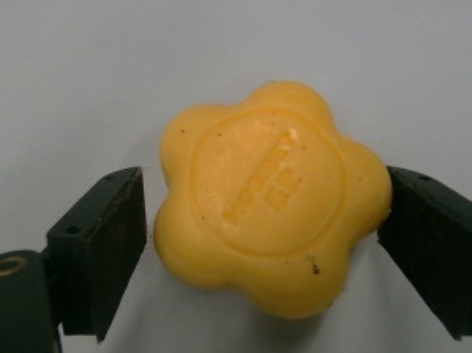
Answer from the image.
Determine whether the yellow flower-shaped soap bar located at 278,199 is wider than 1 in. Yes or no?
Yes
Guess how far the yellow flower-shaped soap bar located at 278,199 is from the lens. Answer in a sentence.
From the viewpoint of this photo, the yellow flower-shaped soap bar located at 278,199 is 8.3 cm away.
